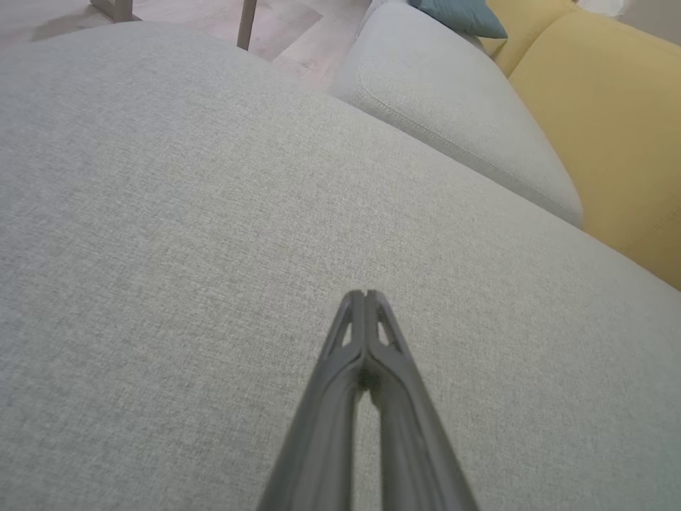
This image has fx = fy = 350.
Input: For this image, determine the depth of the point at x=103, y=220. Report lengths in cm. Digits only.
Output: 18.1
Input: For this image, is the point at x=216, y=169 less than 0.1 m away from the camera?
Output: nope
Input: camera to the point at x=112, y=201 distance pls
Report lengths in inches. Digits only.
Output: 7.5
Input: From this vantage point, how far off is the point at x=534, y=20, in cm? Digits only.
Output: 140.7
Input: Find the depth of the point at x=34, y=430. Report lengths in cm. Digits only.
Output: 12.4
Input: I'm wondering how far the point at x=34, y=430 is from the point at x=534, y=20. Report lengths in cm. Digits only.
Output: 189.7
